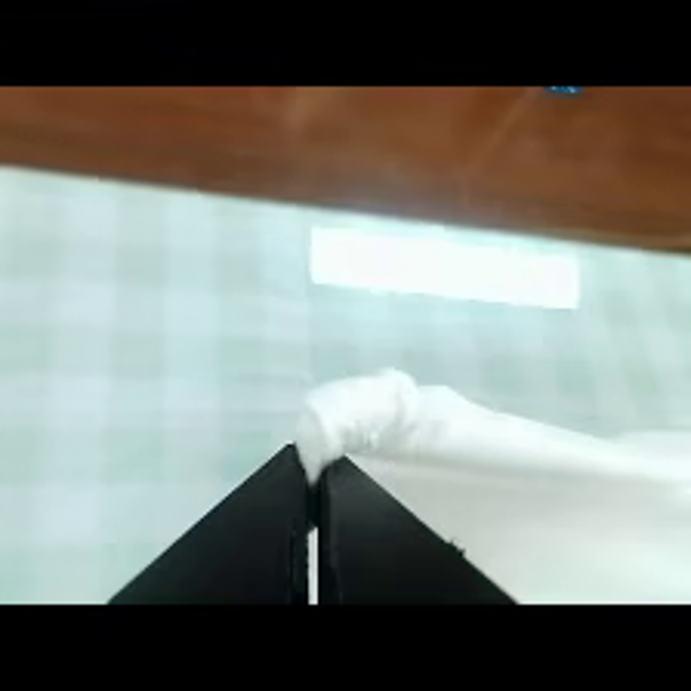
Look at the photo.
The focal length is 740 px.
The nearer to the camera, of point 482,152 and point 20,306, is point 20,306.
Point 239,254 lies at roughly 24.2 in from the camera.
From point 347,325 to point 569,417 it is 8.4 in.
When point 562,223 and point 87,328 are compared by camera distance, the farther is point 562,223.
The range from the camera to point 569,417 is 25.7 in.
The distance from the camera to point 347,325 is 24.7 in.
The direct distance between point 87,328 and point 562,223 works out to 19.4 in.
